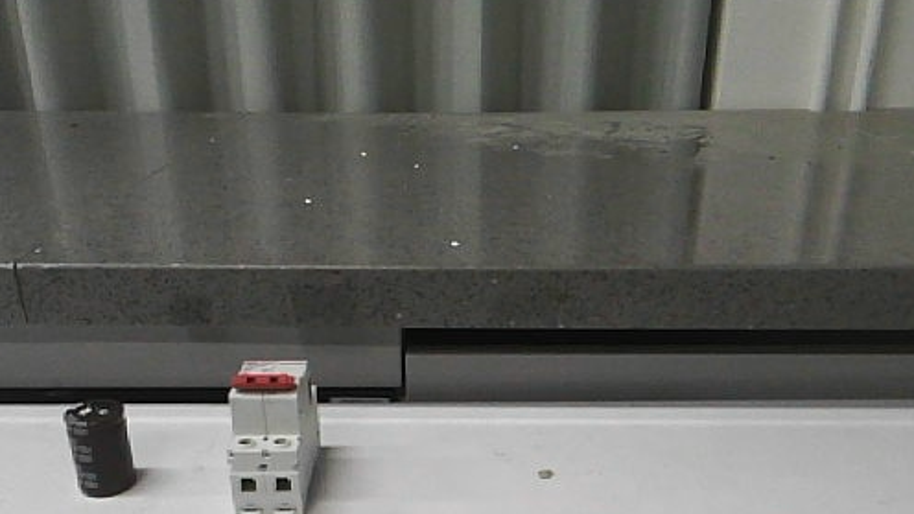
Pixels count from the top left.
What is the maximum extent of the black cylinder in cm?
5.2 cm.
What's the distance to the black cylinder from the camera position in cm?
47.6 cm.
